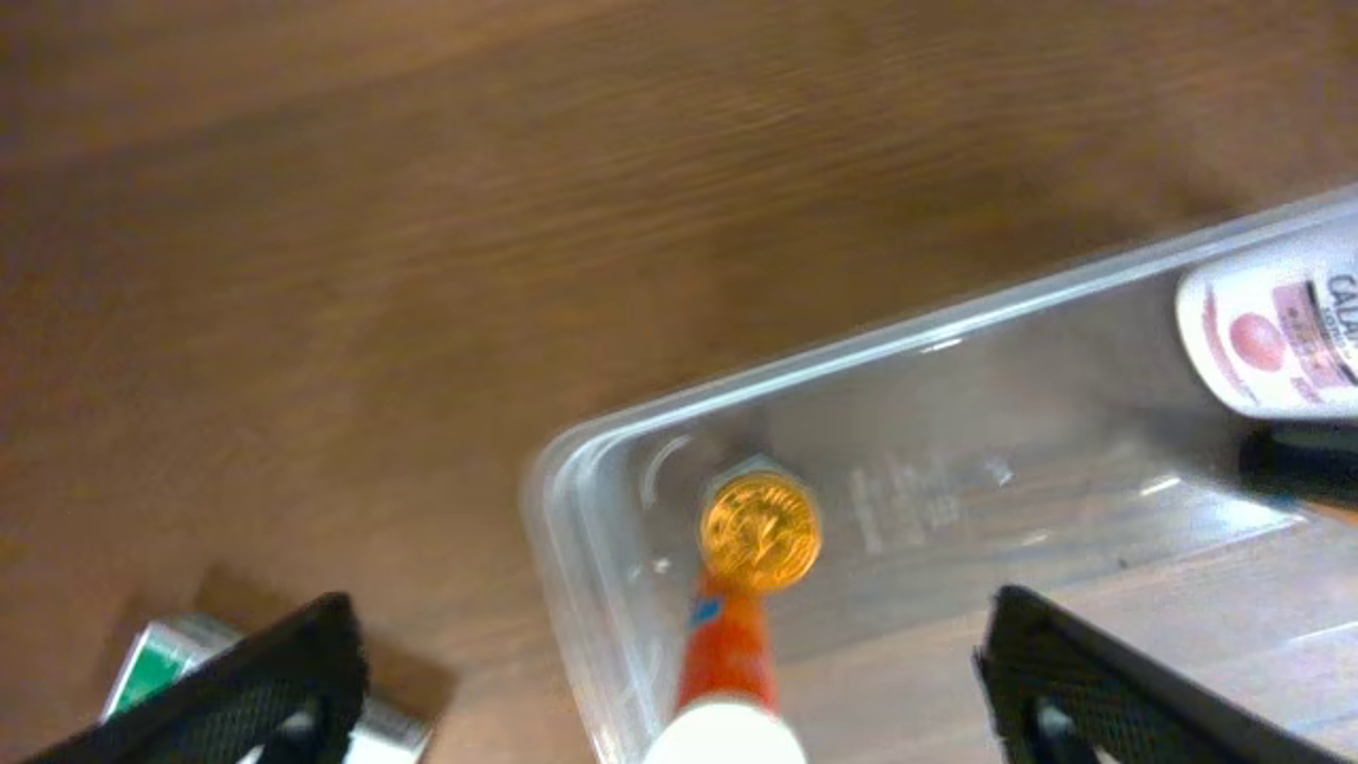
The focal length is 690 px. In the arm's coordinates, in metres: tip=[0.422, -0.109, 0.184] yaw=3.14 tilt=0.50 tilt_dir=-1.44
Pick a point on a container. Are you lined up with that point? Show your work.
Container: pixel (1006, 436)
Going straight down, the gripper lands at: (709, 500)
Gap right in the picture ≈ 0.120 m
Gap up in the picture ≈ 0.021 m
Picture right, in the arm's axes = (cos(yaw), sin(yaw)) = (cos(3.14), sin(3.14)) = (-1.000, 0.002)
Picture up, in the arm's axes = (-sin(yaw), cos(yaw)) = (-0.002, -1.000)
Move = gap right × picture right + gap up × picture up = 0.120 × (-1.000, 0.002) + 0.021 × (-0.002, -1.000) = (-0.120, -0.021) m
New position = tip + move = (0.422, -0.109) + (-0.120, -0.021) = (0.302, -0.130) m
Distance to move = √((-0.120)² + (-0.021)²) = 0.122 m
Lined up (within 0.02 m)? 0.122 ≥ 0.02, so no
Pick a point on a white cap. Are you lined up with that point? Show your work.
White cap: pixel (724, 731)
Going straight down, the gripper lands at: (709, 500)
Gap right in the picture ≈ 0.006 m
Gap up in the picture ≈ -0.039 m
Picture right, in the arm's axes = (cos(yaw), sin(yaw)) = (cos(3.14), sin(3.14)) = (-1.000, 0.002)
Picture up, in the arm's axes = (-sin(yaw), cos(yaw)) = (-0.002, -1.000)
Move = gap right × picture right + gap up × picture up = 0.006 × (-1.000, 0.002) + (-0.039) × (-0.002, -1.000) = (-0.006, 0.039) m
New position = tip + move = (0.422, -0.109) + (-0.006, 0.039) = (0.416, -0.070) m
Distance to move = √((-0.006)² + 0.039²) = 0.039 m
Lined up (within 0.02 m)? 0.039 ≥ 0.02, so no
